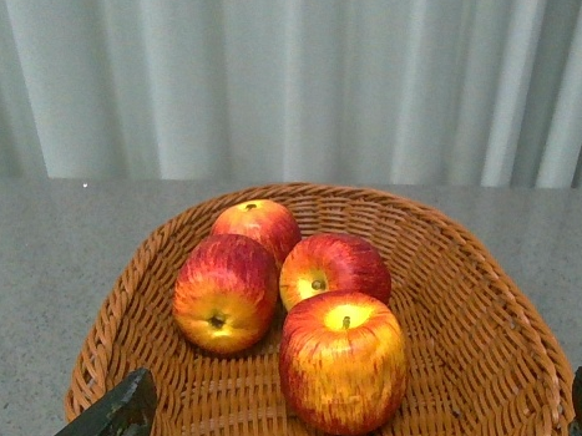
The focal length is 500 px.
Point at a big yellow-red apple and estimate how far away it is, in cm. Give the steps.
Pixel: (343, 370)
Edges: (343, 292), (343, 435)
Apparent size = 435 − 292 = 143 px
Actual size ≈ 7.2 cm
Depth = focal length × actual size / apparent size = 500 × 7.2 / 143 = 25.2 cm
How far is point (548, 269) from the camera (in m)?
0.456
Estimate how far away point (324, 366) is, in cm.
23.9
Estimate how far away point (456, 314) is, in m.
0.329
